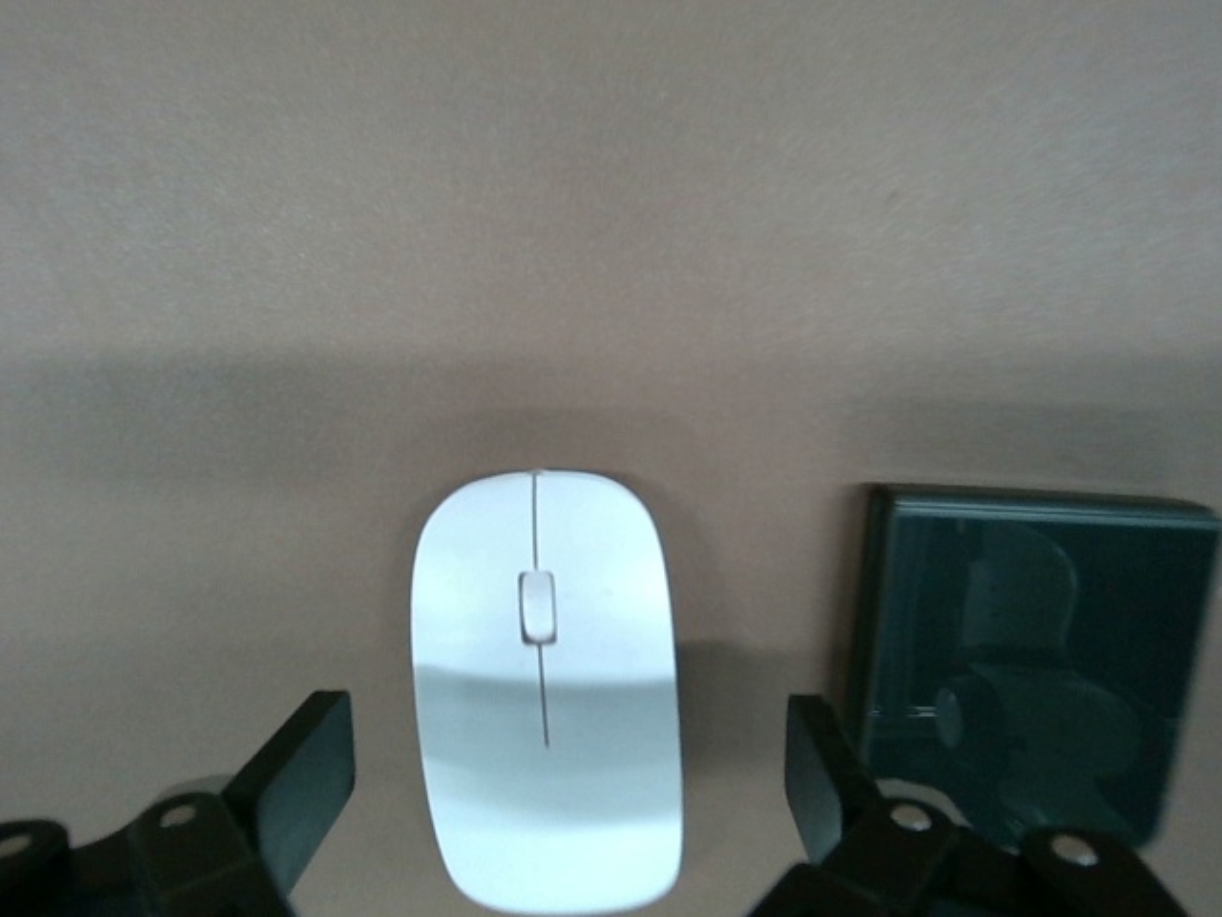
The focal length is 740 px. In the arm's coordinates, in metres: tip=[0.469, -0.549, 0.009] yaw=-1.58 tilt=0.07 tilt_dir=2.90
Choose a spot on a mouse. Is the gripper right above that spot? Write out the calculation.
Mouse: pixel (548, 684)
Going straight down, the gripper lands at: (570, 746)
Error right in the picture ≈ -0.003 m
Error up in the picture ≈ 0.019 m
Picture right, in the arm's axes = (cos(yaw), sin(yaw)) = (cos(-1.58), sin(-1.58)) = (-0.009, -1.000)
Picture up, in the arm's axes = (-sin(yaw), cos(yaw)) = (1.000, -0.009)
Move = error right · picture right + error up · picture up = -0.003 · (-0.009, -1.000) + 0.019 · (1.000, -0.009) = (0.019, 0.003) m
New position = tip + move = (0.469, -0.549) + (0.019, 0.003) = (0.488, -0.546) m
Length of the move = √(0.019² + 0.003²) = 0.019 m
Lined up (within 0.02 m)? 0.019 < 0.02, so yes
